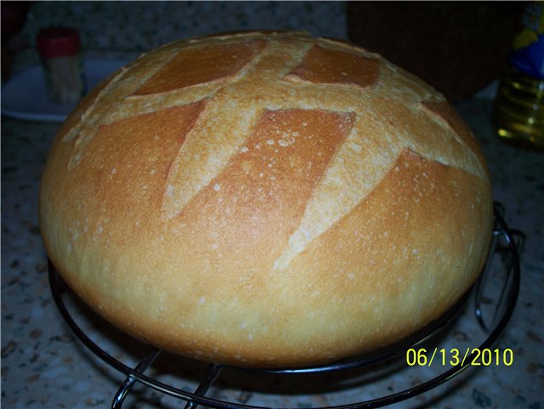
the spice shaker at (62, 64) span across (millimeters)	39
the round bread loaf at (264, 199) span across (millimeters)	284
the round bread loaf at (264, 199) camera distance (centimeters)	50
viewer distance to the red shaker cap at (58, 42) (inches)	31
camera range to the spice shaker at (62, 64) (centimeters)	81
